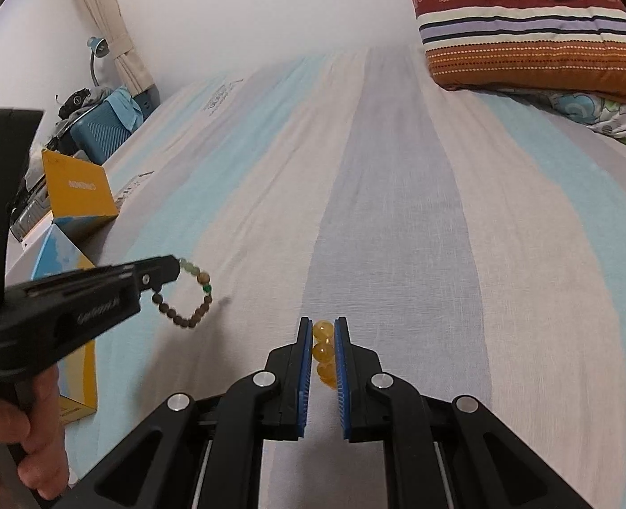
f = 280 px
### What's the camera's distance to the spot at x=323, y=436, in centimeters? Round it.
16 cm

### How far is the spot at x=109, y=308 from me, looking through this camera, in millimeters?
90 mm

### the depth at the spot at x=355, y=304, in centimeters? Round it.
22 cm

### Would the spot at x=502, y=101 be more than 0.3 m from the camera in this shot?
yes

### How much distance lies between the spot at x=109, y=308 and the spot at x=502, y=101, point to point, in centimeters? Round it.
73 cm

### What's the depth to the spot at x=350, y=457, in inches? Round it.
6 in

